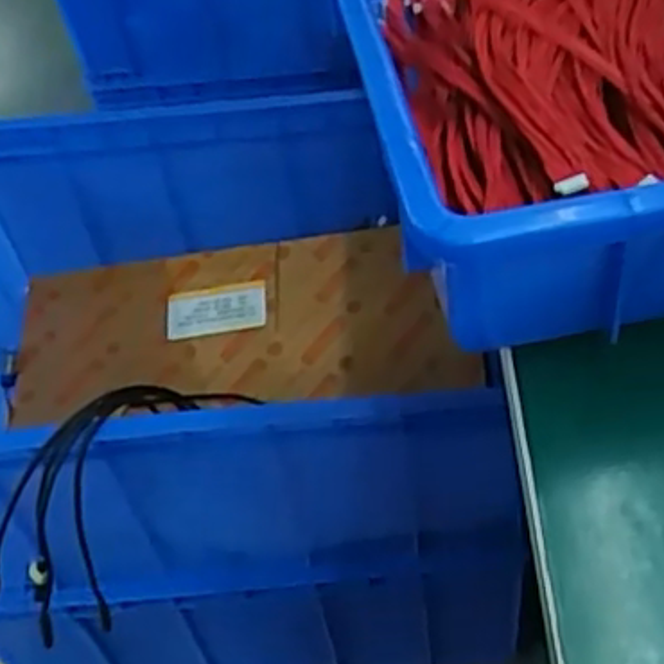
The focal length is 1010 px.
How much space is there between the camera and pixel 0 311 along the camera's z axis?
107.0 centimetres

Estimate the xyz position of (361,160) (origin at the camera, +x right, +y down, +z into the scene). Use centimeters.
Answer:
(3.1, -17.8, 105.2)

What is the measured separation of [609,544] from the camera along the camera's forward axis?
0.326 meters

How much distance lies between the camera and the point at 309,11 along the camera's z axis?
1364 millimetres

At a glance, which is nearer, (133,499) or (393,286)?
(133,499)

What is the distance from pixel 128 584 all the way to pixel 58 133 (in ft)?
1.443

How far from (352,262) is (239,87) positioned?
1.682 ft

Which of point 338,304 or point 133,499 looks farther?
point 338,304

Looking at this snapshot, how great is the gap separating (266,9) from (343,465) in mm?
796

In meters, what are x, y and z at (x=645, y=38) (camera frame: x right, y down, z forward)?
(0.146, -0.137, 0.461)

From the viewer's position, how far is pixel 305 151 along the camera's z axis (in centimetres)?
104.5

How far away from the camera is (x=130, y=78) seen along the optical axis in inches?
56.70

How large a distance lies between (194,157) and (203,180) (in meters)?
0.038

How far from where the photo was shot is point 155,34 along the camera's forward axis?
55.95 inches

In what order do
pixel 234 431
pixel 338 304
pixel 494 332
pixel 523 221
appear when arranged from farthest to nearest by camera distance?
pixel 338 304 → pixel 234 431 → pixel 494 332 → pixel 523 221

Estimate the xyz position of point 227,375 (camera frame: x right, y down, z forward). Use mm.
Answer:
(-99, 42, 976)

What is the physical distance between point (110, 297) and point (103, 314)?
0.064ft

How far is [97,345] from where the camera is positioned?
1.033 m

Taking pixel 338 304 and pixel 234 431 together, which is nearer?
pixel 234 431

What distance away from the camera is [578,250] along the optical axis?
0.332 meters

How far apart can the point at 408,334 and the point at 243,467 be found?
0.228m

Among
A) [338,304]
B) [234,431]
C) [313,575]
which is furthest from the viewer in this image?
[338,304]

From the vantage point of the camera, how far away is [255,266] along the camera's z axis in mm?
1019
